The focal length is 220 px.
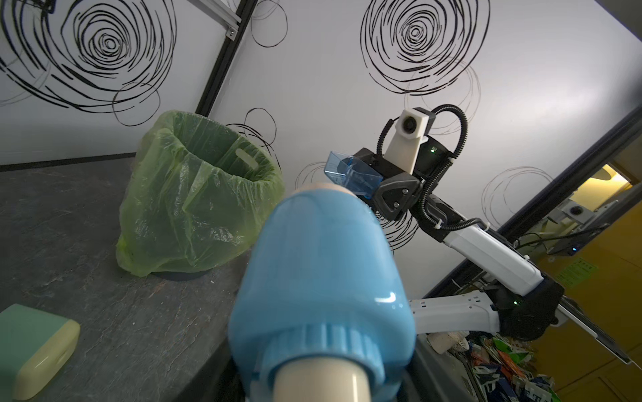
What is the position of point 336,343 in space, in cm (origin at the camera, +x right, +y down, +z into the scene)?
(0.4, 3.2, 5.5)

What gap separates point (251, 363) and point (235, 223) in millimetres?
300

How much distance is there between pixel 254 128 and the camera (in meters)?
0.775

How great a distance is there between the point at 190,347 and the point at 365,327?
16.37 inches

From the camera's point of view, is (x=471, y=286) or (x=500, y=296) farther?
(x=471, y=286)

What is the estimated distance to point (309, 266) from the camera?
6.6 centimetres

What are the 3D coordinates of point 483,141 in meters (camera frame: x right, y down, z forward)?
(0.482, -0.169, 0.657)

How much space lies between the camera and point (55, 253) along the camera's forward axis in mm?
345

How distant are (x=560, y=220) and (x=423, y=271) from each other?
1.308ft

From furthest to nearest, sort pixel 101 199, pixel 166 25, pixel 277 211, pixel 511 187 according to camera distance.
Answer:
1. pixel 511 187
2. pixel 166 25
3. pixel 101 199
4. pixel 277 211

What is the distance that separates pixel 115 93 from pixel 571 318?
3.767 feet

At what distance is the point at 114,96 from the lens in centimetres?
51.4

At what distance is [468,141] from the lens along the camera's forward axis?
66.3 centimetres

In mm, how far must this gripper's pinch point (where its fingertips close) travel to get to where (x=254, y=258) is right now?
43

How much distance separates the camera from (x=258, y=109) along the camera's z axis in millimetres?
756

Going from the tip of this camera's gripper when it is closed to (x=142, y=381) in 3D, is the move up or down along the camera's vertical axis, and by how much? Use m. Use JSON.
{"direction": "down", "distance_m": 0.172}

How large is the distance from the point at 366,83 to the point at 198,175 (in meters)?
0.568

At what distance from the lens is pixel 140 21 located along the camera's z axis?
1.546 ft

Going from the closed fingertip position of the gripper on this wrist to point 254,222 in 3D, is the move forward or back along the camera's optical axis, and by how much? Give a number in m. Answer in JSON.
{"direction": "forward", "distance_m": 0.264}

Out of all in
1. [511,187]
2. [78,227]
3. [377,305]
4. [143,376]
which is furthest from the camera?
[511,187]

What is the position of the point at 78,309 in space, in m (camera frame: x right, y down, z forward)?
(-0.338, 0.140, 0.313)

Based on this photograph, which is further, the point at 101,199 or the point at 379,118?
the point at 379,118

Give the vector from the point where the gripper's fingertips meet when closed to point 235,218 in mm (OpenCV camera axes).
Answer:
(-127, -28, 245)

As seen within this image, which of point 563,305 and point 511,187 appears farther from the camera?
point 511,187

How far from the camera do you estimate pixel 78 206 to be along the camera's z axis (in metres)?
0.418

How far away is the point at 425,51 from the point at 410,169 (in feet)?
1.578

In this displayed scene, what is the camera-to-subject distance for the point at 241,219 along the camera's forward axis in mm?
345
